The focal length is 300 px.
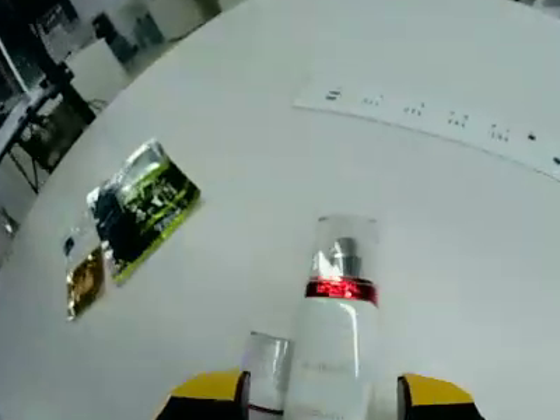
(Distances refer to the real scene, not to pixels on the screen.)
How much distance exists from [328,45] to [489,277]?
358mm

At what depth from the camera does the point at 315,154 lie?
250mm

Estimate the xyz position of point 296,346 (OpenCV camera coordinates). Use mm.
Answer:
(7, 67, 135)

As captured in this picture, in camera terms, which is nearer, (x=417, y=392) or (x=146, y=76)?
(x=417, y=392)

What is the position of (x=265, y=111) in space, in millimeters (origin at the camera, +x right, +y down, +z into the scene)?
(-17, -107, 308)

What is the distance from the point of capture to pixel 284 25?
0.458m

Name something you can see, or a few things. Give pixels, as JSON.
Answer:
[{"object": "clear cap", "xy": [342, 247]}]

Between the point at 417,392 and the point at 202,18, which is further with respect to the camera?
the point at 202,18

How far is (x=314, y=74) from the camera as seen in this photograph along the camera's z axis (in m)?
0.326

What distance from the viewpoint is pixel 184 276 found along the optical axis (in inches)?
8.67

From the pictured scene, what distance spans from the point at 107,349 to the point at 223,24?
65.5 centimetres

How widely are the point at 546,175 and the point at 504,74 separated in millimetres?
164

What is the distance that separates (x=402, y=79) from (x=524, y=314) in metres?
0.260

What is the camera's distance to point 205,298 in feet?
0.667

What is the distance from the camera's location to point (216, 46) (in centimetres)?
48.7

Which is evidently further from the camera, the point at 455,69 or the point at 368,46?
the point at 368,46

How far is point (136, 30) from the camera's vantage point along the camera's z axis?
3090 mm

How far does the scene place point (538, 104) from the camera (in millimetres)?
215
